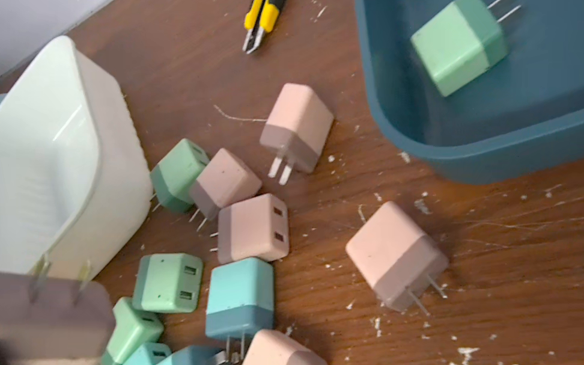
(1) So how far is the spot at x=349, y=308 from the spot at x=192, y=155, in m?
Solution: Close to 0.192 m.
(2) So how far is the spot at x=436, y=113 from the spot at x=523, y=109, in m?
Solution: Close to 0.052 m.
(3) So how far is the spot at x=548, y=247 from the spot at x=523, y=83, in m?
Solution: Close to 0.097 m.
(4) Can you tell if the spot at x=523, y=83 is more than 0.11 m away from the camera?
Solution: yes
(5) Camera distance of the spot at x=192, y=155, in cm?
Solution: The spot at x=192, y=155 sits about 36.8 cm away.
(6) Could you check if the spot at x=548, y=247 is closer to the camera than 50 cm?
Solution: yes
